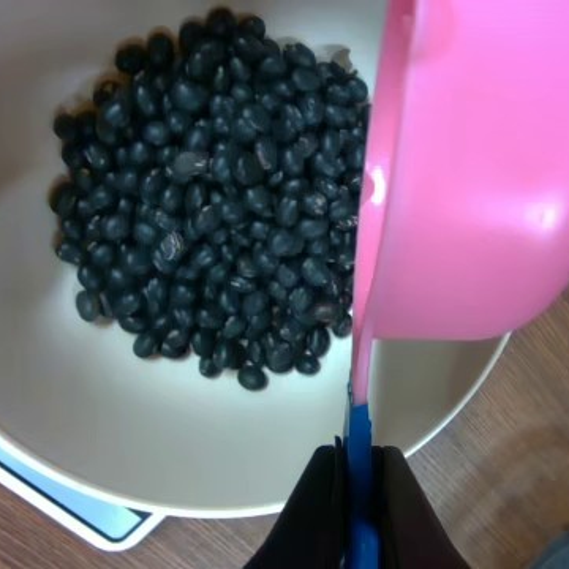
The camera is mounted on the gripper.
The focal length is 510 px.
Would lifting the pink scoop at 500,125 straight up in the picture leave it on the right side of the image?
Answer: yes
Was the camera aimed too far right to have the scale at 109,527 centred?
Answer: yes
If one sentence says the scale at 109,527 is not left of centre and another says the scale at 109,527 is not right of centre, which sentence is correct, the second or the first?
Answer: the second
